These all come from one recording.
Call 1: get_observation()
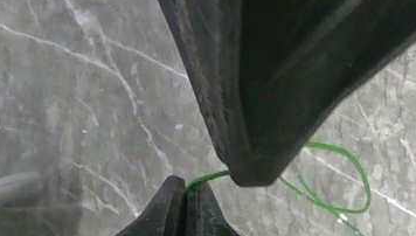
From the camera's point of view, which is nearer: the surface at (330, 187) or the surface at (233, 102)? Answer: surface at (233, 102)
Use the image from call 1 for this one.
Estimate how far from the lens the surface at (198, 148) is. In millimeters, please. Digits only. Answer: 366
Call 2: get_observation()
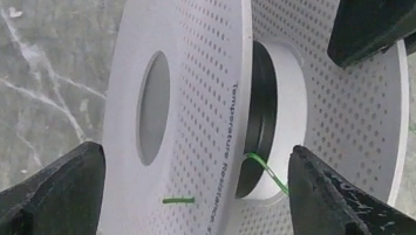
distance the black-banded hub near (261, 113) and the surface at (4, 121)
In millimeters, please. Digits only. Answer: 222
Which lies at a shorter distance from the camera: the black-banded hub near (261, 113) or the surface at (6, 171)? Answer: black-banded hub near (261, 113)
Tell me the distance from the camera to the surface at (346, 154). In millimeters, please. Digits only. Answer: 199
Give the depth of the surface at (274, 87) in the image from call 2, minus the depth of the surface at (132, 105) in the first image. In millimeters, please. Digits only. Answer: -153
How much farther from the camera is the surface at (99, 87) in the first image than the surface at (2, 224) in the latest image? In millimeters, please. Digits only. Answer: 295
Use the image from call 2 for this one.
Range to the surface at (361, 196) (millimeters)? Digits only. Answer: 104
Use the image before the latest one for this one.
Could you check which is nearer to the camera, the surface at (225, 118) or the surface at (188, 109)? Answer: surface at (225, 118)
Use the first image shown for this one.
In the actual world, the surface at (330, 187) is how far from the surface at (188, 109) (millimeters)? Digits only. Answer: 114
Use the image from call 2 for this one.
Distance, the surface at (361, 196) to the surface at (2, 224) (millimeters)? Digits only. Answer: 68
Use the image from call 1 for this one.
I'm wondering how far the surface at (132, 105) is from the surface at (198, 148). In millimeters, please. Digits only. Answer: 59
